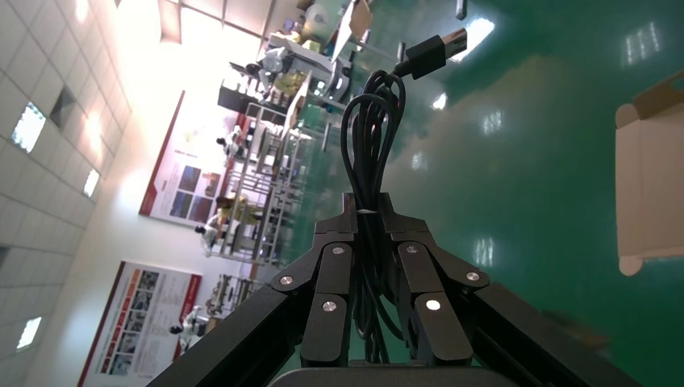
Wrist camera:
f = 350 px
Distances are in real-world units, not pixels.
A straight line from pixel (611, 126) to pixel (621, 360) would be 42.0 centimetres long.
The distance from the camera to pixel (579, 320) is 63.6 centimetres.
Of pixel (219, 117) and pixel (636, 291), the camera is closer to pixel (636, 291).
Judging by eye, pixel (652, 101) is 54.5 centimetres from the camera.
